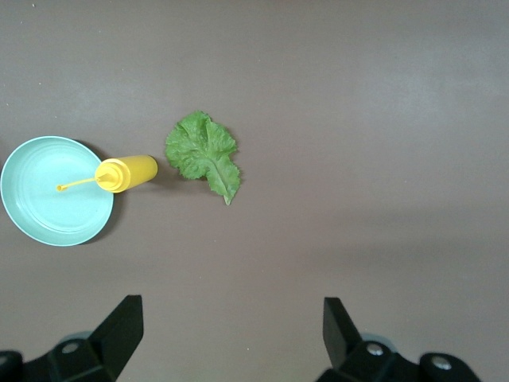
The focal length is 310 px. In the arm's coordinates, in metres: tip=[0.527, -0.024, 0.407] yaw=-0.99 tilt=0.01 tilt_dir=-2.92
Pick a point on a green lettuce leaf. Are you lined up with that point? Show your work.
Green lettuce leaf: at (200, 145)
Spot straight below the gripper: (249, 196)
Error right in the picture ~ -0.085 m
Error up in the picture ~ 0.093 m
Picture right, in the arm's axes = (cos(yaw), sin(yaw)) = (cos(-0.99), sin(-0.99)) = (0.549, -0.836)
Picture up, in the arm's axes = (-sin(yaw), cos(yaw)) = (0.836, 0.549)
Move = error right * picture right + error up * picture up = -0.085 * (0.549, -0.836) + 0.093 * (0.836, 0.549) = (0.031, 0.122) m
Target = tip + move = (0.527, -0.024) + (0.031, 0.122) = (0.558, 0.098) m
Distance to move = sqrt(0.031**2 + 0.122**2) = 0.126 m
Lined up (within 0.02 m)? 0.126 >= 0.02, so no
